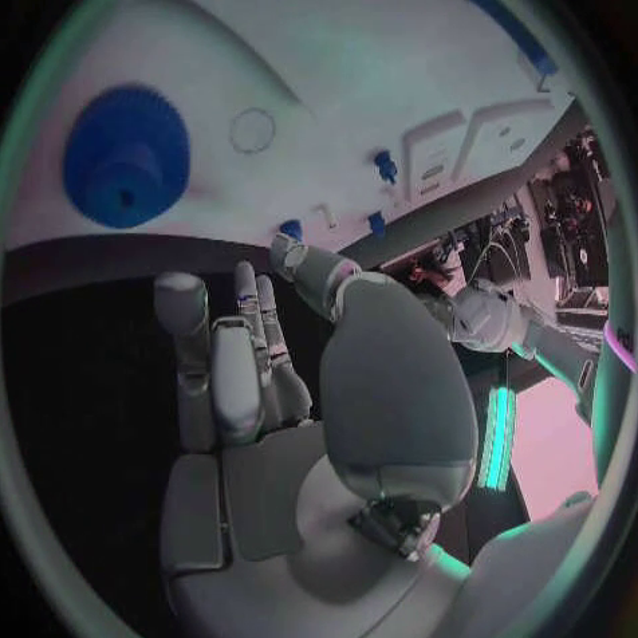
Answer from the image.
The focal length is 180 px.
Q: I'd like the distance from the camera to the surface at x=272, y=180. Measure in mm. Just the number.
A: 111
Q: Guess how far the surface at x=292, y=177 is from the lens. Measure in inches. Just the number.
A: 4.6
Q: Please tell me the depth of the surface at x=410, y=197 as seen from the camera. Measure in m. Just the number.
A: 0.204
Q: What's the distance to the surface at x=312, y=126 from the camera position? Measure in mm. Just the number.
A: 80
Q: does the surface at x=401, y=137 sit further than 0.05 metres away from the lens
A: Yes
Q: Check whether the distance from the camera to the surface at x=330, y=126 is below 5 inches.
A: Yes
